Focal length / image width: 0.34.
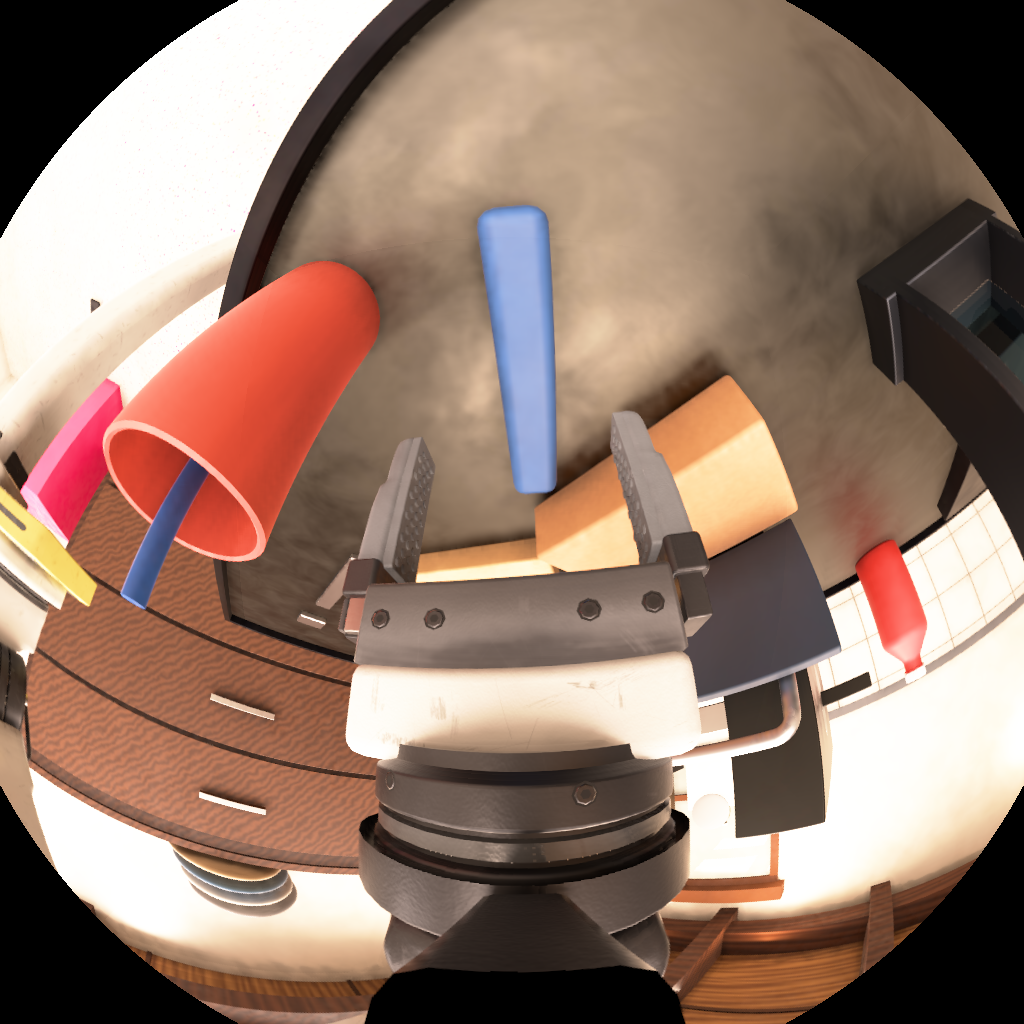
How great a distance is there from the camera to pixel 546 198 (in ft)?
0.361

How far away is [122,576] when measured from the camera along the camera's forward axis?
0.721m

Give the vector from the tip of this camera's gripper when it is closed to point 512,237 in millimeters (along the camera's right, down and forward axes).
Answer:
(-2, -83, -17)

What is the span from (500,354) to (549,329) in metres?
0.027

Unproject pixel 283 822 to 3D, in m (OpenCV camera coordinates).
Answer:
(-0.850, 1.155, 0.726)

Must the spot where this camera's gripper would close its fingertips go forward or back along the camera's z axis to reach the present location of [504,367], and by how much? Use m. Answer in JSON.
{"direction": "forward", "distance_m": 0.035}

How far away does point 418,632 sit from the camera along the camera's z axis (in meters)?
0.068

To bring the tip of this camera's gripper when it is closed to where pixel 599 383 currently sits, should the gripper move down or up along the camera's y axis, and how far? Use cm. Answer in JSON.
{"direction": "up", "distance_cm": 4.9}

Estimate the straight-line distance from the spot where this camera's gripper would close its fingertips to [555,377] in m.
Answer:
0.067

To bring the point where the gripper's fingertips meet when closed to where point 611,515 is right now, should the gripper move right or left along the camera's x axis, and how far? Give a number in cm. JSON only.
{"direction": "right", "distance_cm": 6.0}

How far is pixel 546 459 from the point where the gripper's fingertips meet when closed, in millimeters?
87

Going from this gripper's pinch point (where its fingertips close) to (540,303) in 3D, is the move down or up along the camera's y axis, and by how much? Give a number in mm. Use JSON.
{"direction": "up", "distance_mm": 65}

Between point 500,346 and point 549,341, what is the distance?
0.077 feet

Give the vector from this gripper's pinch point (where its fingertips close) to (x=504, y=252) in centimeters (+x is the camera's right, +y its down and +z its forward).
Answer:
(-0.5, -7.9, -1.2)

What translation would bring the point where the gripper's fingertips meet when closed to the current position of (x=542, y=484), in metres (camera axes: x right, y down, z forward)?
(0.018, 0.009, 0.103)

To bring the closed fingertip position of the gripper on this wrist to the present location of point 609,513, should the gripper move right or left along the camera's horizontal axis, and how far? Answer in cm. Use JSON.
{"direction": "right", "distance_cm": 5.9}

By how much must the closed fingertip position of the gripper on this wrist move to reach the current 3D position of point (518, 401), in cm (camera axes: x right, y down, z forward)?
(0.1, -3.1, 5.1)

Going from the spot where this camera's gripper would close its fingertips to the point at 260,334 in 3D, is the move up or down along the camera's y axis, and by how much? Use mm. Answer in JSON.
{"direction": "up", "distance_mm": 30}

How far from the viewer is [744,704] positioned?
220 millimetres

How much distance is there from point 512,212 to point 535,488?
16.7 cm
